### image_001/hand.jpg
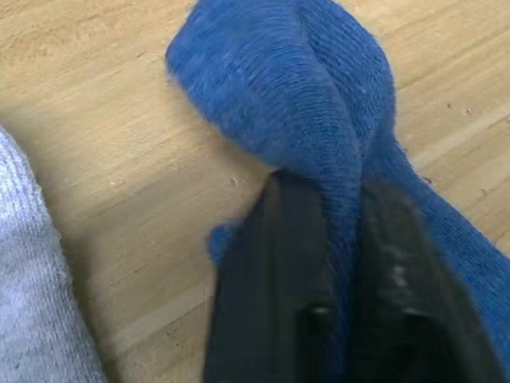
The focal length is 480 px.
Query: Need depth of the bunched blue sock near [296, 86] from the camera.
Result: 8.6 centimetres.
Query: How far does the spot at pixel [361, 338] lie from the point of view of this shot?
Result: 7.0 centimetres.
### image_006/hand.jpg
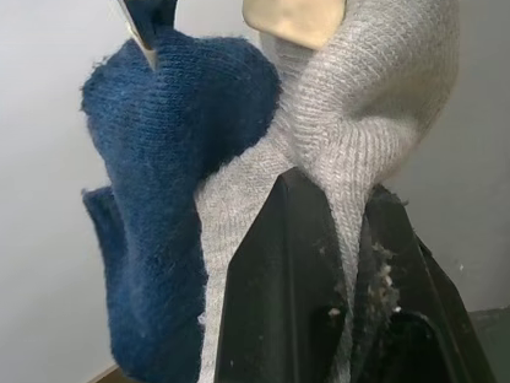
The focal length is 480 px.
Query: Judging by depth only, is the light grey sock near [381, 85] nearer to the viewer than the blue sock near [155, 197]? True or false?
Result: True.
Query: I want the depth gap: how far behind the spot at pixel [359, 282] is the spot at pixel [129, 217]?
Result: 4.3 centimetres.
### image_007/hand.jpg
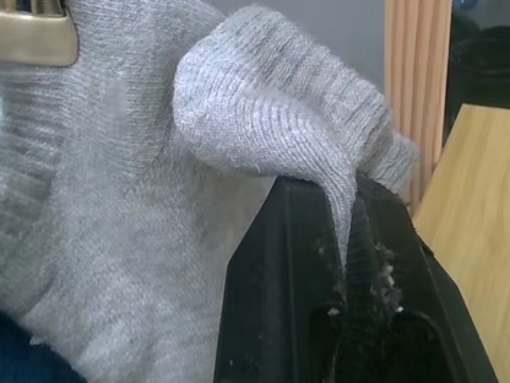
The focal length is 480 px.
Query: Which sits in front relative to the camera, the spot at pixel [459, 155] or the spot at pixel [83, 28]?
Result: The spot at pixel [83, 28].
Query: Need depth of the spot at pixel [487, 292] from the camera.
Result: 28.3 centimetres.
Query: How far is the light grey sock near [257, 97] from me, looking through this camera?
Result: 8.8 centimetres.
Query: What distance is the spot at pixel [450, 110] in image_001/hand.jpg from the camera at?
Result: 13.7 centimetres.
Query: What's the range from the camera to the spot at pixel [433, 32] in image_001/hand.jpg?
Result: 15.0 centimetres.
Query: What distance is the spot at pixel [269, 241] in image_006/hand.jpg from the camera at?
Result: 7.1 centimetres.
